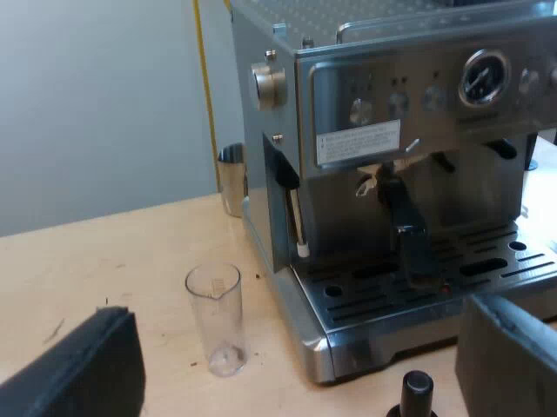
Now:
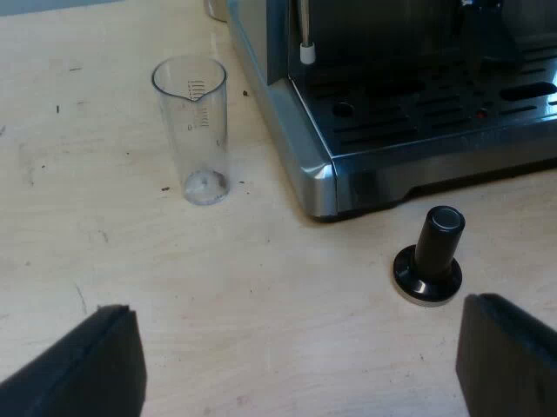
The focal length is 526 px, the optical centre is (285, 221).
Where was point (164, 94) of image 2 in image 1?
[193, 294]
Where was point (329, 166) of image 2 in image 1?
[324, 339]
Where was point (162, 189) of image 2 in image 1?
[190, 365]
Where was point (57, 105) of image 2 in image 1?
[106, 297]
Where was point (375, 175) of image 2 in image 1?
[362, 344]
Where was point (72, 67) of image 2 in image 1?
[118, 264]
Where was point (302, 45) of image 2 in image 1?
[298, 244]
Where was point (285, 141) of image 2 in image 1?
[289, 319]
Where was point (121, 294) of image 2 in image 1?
out of view
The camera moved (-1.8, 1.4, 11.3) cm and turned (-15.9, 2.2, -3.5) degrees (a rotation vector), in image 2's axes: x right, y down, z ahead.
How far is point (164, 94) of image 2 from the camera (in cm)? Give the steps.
In image 1: (193, 294)
Lens distortion: small
Corrected for the turn = (193, 294) rotated by (15.9, -2.2, 3.5) degrees = (172, 141)
Disparity in y = 141 - 94 = 47 px
Pixels from centre = 141 - 221 = -80 px
Depth = (focal length · move down - pixels from centre · move ahead) / disparity = (526 · 1.4 - (-80) · 11.3) / 47 = (736.4 - (-904)) / 47 = 1640.4 / 47 = 34.9 cm
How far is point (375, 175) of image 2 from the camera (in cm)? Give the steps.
In image 1: (362, 344)
Lens distortion: small
Corrected for the turn = (362, 344) rotated by (15.9, -2.2, 3.5) degrees = (337, 199)
Disparity in x = 337 - 375 = -38 px
Pixels from centre = 337 - 285 = 52 px
Depth = (focal length · move right - pixels from centre · move ahead) / disparity = (526 · (-1.8) - 52 · 11.3) / (-38) = (-946.8 - 587.6) / (-38) = -1534.4 / (-38) = 40.4 cm
